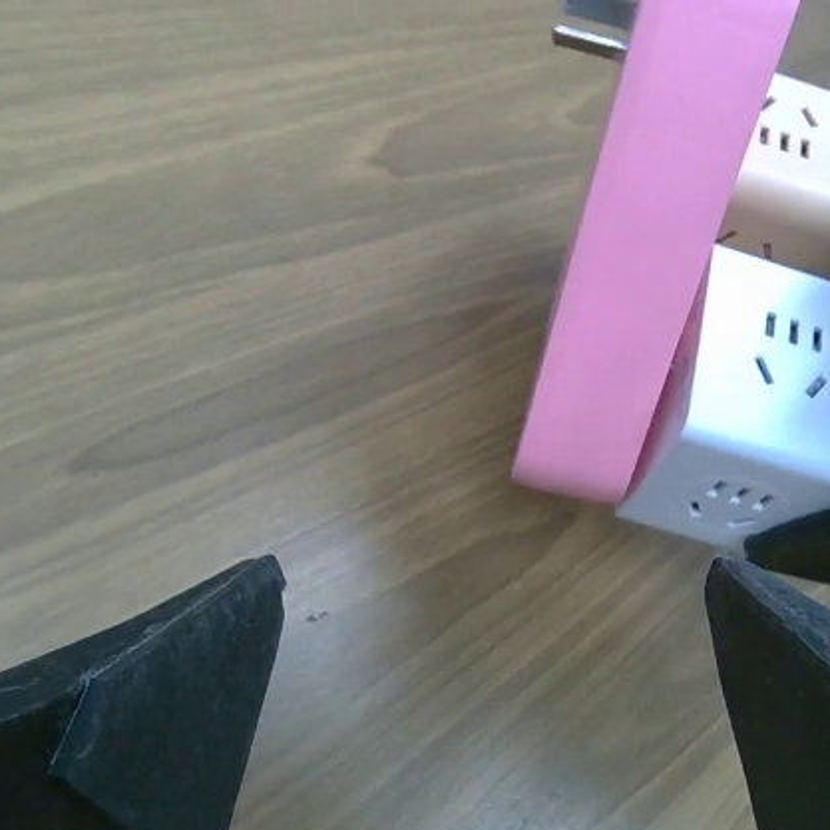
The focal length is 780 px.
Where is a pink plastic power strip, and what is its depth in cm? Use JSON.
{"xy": [703, 58], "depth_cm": 14.3}
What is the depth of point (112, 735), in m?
0.089
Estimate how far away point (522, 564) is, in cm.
25.2
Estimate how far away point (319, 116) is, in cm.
28.4
